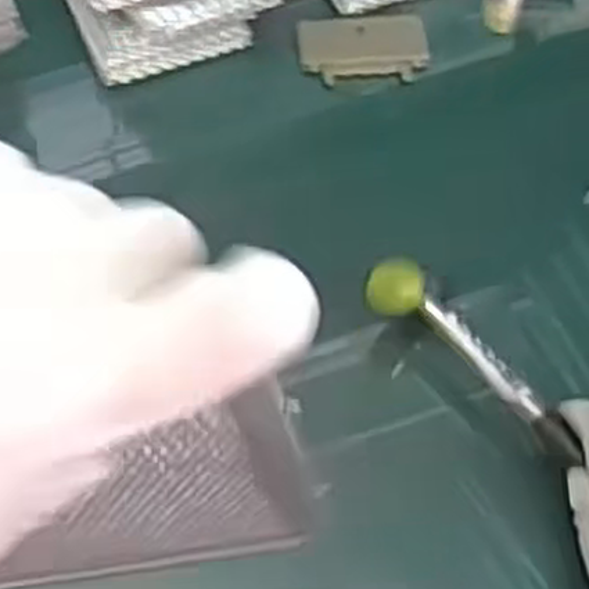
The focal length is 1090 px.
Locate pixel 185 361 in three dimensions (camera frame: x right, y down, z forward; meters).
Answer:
(-0.022, 0.013, 0.214)

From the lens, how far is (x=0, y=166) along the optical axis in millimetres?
242

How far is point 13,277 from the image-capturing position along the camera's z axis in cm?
22.2

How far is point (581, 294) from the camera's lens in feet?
3.184

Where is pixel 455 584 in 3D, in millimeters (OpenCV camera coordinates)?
(96, 176, 667)

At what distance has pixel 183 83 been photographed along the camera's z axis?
0.772 meters

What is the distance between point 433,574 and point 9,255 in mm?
505

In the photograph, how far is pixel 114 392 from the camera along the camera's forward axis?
0.209m

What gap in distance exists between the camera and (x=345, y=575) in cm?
69.8

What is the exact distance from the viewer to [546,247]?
40.17 inches

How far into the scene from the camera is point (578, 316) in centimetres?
97.9

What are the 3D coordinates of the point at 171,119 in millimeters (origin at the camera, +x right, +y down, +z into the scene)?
(-91, -128, 794)

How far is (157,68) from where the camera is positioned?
2.380ft
